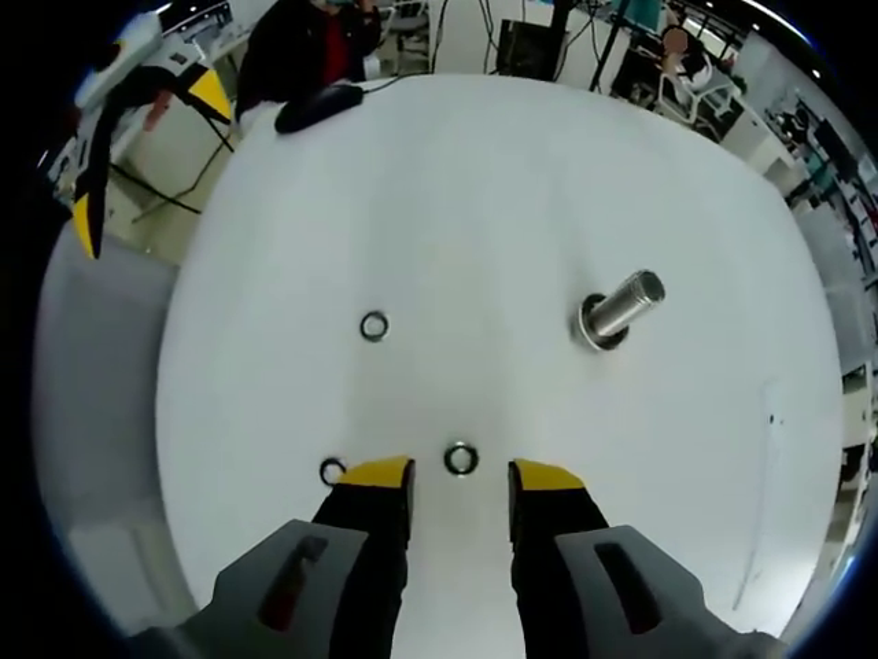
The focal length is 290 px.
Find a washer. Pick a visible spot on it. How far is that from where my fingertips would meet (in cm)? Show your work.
Where the fingertips would meet: pixel (458, 469), depth ≈ 12.5 cm
Washer: pixel (463, 457), depth ≈ 14.9 cm
Ahead = object depth − fingertip depth = 14.9 − 12.5 = 2.4 cm
Right of the fingertips ≈ 0.3 cm
Down from the fingertips ≈ 0.4 cm
Distance = √(ahead² + right² + down²) = √(2.4² + 0.3² + 0.4²) = 2.5 cm
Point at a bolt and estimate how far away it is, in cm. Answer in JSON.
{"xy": [624, 306], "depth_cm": 12.2}
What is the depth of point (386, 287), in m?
0.18
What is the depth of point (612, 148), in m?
0.23
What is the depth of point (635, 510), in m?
0.14
